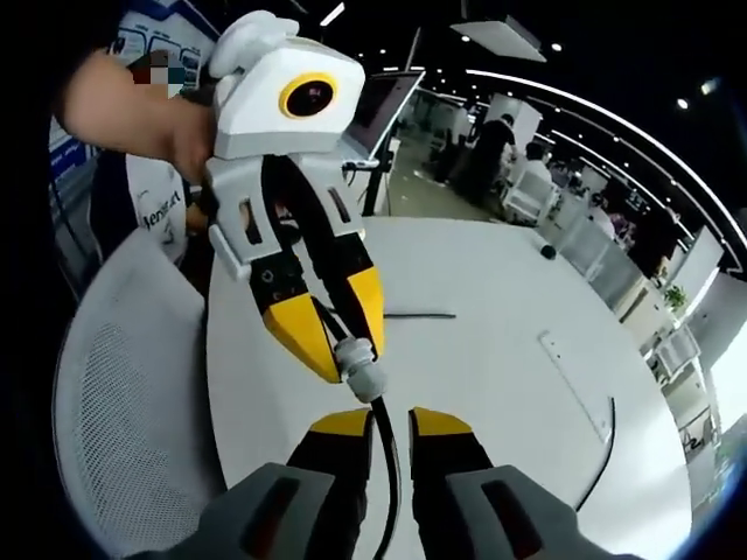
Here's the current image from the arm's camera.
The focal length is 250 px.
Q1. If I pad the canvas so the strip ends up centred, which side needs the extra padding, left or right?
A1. Right.

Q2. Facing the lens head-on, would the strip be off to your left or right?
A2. Left.

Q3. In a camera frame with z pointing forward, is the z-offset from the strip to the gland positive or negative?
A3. Negative.

